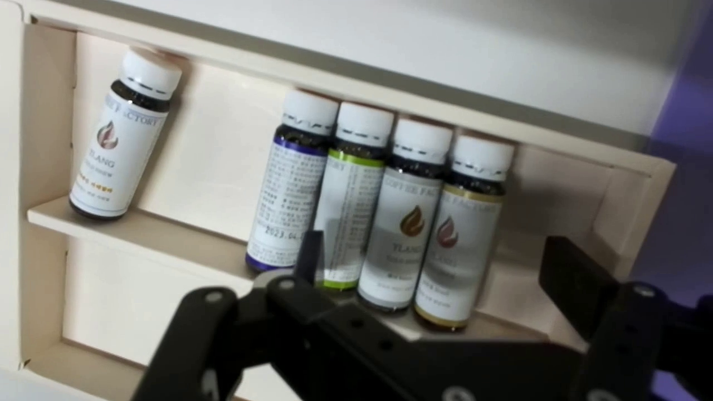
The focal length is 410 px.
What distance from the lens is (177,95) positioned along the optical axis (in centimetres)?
19.2

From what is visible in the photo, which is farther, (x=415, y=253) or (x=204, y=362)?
(x=415, y=253)

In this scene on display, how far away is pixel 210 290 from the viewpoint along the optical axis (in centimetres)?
10.8

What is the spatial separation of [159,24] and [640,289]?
21.3 cm

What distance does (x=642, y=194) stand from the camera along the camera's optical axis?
0.482 feet

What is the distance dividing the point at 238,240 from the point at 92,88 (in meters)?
0.101

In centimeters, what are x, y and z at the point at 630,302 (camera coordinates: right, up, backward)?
(7.1, -2.7, -10.8)

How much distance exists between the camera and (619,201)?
0.525 ft

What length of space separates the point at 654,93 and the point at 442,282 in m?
0.111

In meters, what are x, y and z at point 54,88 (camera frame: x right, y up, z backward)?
(-0.140, 0.053, -0.189)

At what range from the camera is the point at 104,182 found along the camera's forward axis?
0.185 m

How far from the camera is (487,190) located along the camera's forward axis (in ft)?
0.524

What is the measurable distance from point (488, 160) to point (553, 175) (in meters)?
0.035

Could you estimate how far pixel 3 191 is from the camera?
0.610 ft

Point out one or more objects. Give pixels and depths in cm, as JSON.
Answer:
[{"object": "purple-banded bottle", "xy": [289, 189], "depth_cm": 17.0}, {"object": "green-banded bottle", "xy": [351, 212], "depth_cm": 17.0}, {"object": "white-labelled bottle", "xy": [403, 234], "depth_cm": 16.8}, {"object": "light-wood tray", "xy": [240, 58], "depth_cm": 16.5}, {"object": "lone bottle", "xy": [120, 138], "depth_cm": 17.9}, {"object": "purple mat", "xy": [688, 123], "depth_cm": 15.9}]

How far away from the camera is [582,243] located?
0.177 metres

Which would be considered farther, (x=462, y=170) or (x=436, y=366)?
(x=462, y=170)

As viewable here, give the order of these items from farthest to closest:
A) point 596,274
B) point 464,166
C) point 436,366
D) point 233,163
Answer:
point 233,163
point 464,166
point 596,274
point 436,366
